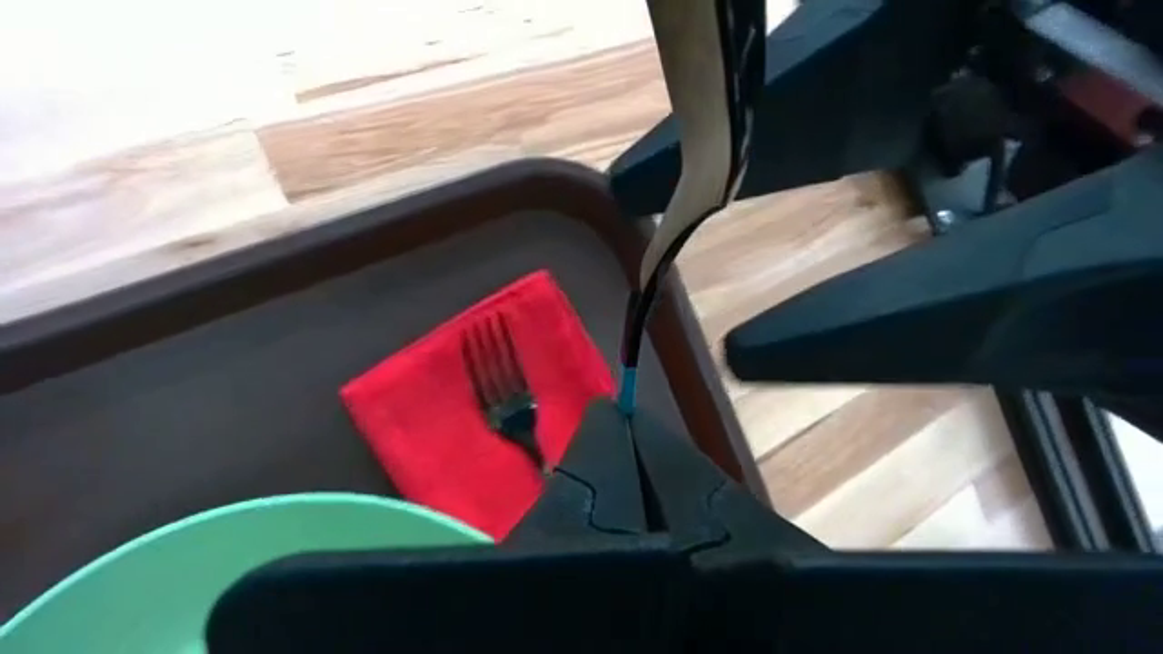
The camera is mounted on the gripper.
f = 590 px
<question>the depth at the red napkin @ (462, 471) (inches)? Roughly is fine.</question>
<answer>Roughly 11 inches.</answer>
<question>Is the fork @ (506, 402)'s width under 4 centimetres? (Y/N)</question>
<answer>Y.</answer>
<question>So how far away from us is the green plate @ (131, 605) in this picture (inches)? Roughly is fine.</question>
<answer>Roughly 8 inches.</answer>
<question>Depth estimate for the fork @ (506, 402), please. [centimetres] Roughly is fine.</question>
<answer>Roughly 29 centimetres.</answer>
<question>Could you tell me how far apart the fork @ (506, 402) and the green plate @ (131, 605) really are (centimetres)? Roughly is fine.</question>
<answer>Roughly 16 centimetres.</answer>
